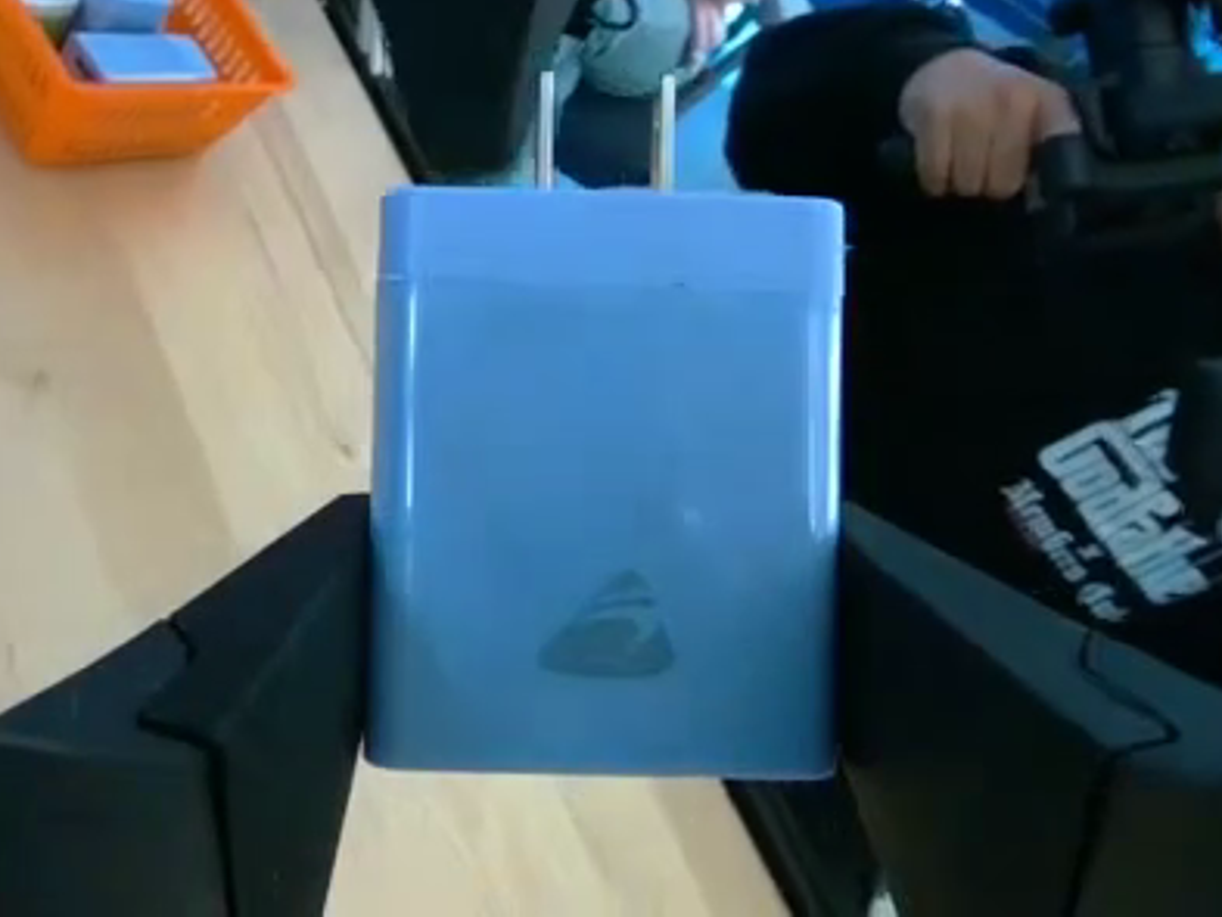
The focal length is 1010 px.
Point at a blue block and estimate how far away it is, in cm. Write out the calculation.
Position in the image: (611, 483)
Opposite edges: (599, 772), (613, 191)
Size in the image = sqrt((613 - 599)**2 + (772 - 191)**2) = 581 px
True size ~ 5.4 cm
Distance from the camera = focal length * true size / size in the image = 1010 * 5.4 / 581 = 9.4 cm
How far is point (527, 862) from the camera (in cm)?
35.7
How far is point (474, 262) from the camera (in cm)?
9.6
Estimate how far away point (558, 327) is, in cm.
9.5
